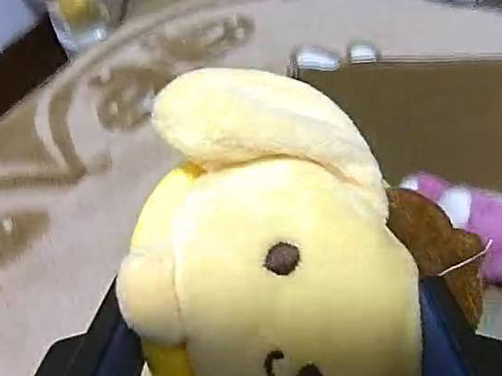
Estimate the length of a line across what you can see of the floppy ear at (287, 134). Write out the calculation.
True size: about 4.7 cm
Opposite edges: (156, 99), (373, 157)
Size in the image = sqrt((373 - 156)^2 + (157 - 99)^2) = 225 px
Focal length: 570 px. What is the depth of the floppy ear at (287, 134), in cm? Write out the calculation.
Depth = focal length * true size / size in the image = 570 * 4.7 / 225 = 11.9 cm
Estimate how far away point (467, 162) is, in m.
0.34
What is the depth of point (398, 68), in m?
0.29
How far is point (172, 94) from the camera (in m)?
0.11
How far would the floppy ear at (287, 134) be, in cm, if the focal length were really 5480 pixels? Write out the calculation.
Depth = focal length * true size / size in the image = 5480 * 4.7 / 225 = 114.5 cm
